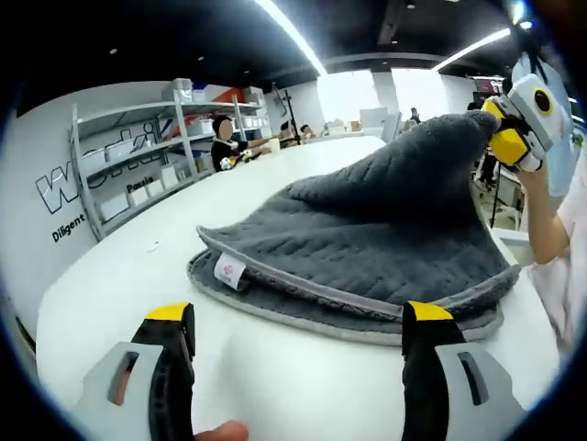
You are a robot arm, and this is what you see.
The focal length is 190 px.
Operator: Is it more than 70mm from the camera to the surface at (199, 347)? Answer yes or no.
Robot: Yes
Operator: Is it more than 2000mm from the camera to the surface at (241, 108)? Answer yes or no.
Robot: Yes
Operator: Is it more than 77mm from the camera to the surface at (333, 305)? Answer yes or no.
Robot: Yes
